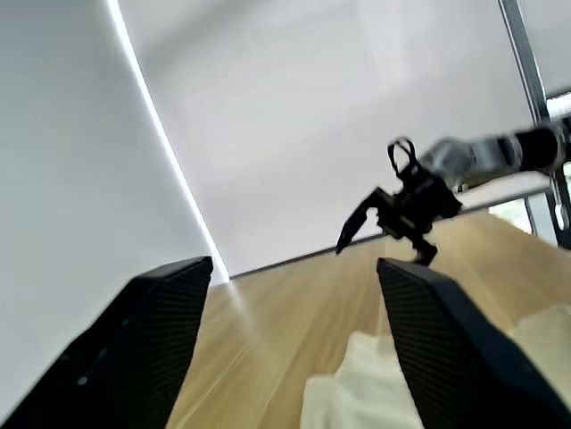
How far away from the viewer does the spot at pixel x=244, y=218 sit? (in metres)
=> 0.962 metres
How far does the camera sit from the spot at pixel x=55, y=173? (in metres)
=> 0.647 metres
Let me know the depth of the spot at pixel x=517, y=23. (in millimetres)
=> 621 millimetres
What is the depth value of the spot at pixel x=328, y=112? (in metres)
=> 0.797 metres
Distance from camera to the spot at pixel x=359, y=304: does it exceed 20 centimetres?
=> yes
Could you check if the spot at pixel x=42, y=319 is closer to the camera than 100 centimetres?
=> yes
